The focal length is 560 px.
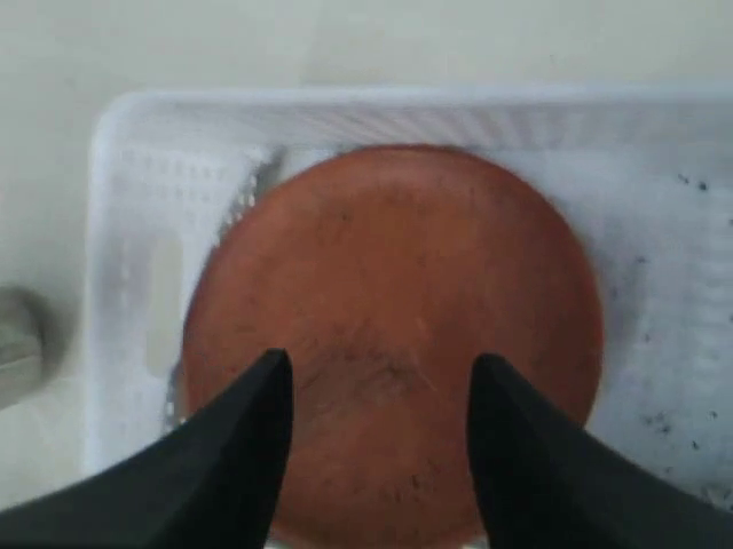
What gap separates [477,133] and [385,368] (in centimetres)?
9.9

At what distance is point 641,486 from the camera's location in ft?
0.232

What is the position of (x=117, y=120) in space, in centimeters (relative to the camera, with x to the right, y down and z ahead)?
(-11.7, -6.3, 26.8)

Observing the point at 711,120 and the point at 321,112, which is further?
the point at 321,112

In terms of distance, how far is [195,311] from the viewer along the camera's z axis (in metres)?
0.230

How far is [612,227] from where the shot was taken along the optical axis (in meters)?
0.209

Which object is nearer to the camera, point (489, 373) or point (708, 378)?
point (489, 373)

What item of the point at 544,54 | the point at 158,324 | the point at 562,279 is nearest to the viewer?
the point at 562,279

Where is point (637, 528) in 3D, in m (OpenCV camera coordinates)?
(0.028, 0.029, 0.059)

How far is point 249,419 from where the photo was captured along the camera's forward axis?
0.086 m

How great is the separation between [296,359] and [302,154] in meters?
0.092

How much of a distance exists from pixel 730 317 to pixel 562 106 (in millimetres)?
94

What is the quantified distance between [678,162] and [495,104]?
6.8 centimetres

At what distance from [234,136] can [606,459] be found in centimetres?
21.9

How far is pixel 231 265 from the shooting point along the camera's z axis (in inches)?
8.80

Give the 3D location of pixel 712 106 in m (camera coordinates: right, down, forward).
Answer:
(0.120, -0.051, 0.197)

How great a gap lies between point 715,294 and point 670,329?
0.019m

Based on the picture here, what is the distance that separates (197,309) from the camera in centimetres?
23.0

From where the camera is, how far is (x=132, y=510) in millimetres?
59

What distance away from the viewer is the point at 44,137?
0.298 m

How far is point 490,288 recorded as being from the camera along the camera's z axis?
189mm

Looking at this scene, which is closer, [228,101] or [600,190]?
[600,190]

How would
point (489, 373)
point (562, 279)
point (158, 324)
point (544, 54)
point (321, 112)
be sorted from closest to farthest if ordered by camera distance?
point (489, 373), point (562, 279), point (544, 54), point (321, 112), point (158, 324)
